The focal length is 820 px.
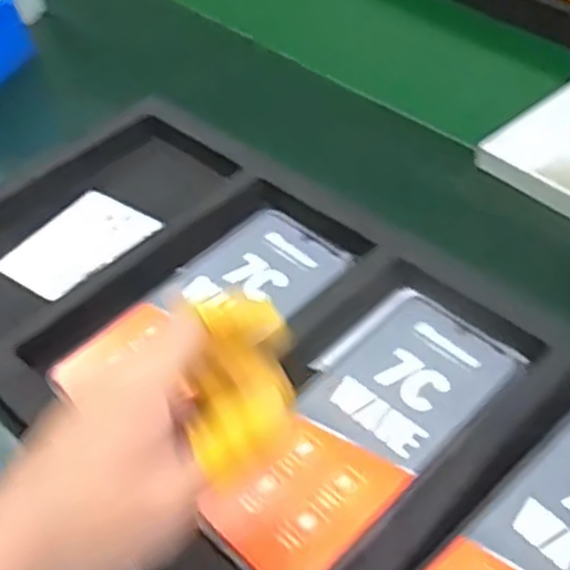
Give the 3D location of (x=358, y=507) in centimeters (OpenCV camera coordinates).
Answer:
(3.4, 10.0, 37.2)

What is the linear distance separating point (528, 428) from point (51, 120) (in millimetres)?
484

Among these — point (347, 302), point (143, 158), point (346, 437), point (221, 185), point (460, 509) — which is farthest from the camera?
point (143, 158)

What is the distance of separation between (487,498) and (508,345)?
8.9 cm

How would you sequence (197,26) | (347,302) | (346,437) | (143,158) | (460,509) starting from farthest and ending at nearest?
(197,26), (143,158), (347,302), (346,437), (460,509)

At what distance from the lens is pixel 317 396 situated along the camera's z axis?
0.412 metres

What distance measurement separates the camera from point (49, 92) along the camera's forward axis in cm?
71.2

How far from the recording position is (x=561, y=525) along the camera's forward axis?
349mm

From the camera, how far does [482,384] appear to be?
0.403 meters

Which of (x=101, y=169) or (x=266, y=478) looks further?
(x=101, y=169)

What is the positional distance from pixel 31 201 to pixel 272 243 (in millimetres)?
175

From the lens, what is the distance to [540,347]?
1.328 feet

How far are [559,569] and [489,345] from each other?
0.391 feet

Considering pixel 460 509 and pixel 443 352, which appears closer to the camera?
pixel 460 509

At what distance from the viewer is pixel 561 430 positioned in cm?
37.6

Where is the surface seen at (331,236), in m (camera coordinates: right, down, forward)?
(0.028, -0.029, 0.489)

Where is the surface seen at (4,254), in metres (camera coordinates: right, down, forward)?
(-0.178, -0.020, 0.539)

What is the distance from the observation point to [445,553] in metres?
0.348

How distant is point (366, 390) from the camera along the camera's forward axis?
0.411 meters

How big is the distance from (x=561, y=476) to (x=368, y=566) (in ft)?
0.311

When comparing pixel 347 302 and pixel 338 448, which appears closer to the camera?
pixel 338 448

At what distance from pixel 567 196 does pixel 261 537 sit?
0.287 metres

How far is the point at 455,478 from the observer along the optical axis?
0.370 metres
